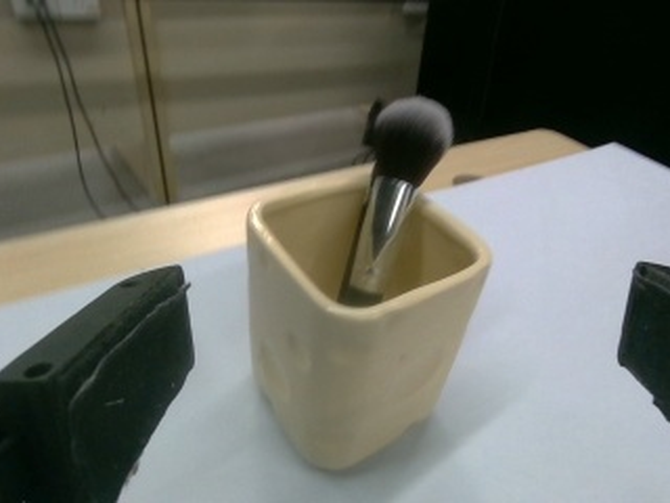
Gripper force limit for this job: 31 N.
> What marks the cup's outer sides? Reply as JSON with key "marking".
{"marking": "round dimples"}
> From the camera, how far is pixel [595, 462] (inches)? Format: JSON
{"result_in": 9.0}
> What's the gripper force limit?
The gripper force limit is 31 N.
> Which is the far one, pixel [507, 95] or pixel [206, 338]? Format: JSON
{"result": "pixel [507, 95]"}
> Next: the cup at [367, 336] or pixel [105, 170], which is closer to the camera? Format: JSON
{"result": "cup at [367, 336]"}
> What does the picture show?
A makeup brush stands in a squarish cream-colored cup on a white surface, between two dark gripper fingers.
